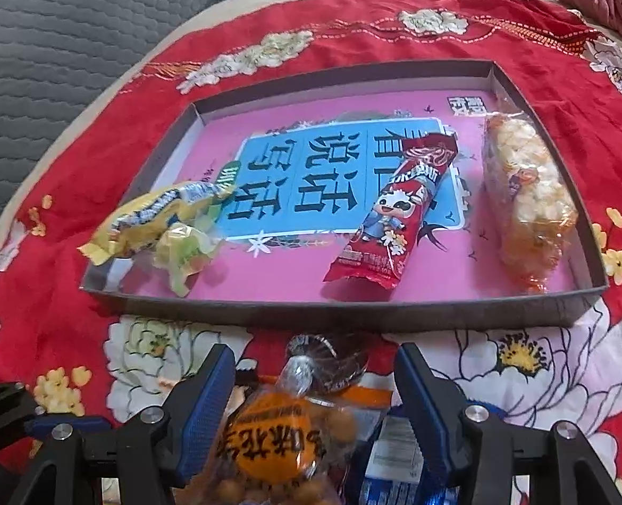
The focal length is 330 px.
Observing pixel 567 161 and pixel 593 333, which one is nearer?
pixel 593 333

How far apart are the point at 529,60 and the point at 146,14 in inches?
39.14

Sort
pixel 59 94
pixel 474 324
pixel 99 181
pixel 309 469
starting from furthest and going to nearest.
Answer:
pixel 59 94
pixel 99 181
pixel 474 324
pixel 309 469

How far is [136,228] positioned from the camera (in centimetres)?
17.7

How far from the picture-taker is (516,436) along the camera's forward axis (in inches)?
2.48

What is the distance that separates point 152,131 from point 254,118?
0.136m

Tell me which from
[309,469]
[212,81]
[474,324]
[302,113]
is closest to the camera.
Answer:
[309,469]

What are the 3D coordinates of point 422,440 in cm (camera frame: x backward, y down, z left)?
(-7.9, 5.4, -3.2)

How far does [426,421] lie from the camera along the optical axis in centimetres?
7.8

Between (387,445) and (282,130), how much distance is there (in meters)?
0.249

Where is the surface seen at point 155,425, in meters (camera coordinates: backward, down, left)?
(-0.069, 0.044, 0.040)

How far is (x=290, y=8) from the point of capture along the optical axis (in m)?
0.481

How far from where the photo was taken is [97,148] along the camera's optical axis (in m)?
0.374

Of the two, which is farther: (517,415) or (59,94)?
(59,94)

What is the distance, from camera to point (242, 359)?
0.524ft

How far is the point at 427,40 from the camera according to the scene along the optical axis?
30.7 centimetres

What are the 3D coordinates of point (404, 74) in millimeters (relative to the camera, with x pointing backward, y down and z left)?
(-250, -159, -82)

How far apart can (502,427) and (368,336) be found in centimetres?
8.9

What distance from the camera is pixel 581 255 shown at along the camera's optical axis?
12.1cm

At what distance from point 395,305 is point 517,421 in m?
0.078

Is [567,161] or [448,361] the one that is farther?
[567,161]

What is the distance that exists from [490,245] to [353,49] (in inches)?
11.29

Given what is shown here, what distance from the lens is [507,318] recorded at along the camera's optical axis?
123 mm
